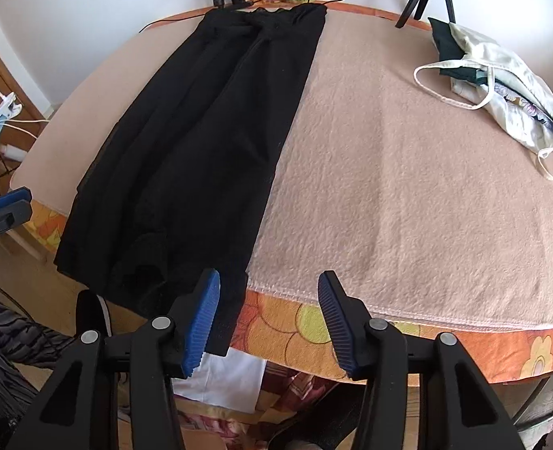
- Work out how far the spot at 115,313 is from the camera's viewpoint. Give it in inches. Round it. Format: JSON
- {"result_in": 23}
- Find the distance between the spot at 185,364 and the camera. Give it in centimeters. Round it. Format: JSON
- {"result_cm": 6}
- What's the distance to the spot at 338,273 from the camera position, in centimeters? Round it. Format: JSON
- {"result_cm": 16}
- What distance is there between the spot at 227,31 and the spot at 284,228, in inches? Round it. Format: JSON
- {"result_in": 13}
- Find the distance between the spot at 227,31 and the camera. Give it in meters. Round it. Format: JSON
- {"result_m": 0.29}
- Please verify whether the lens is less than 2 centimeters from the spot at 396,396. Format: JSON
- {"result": false}
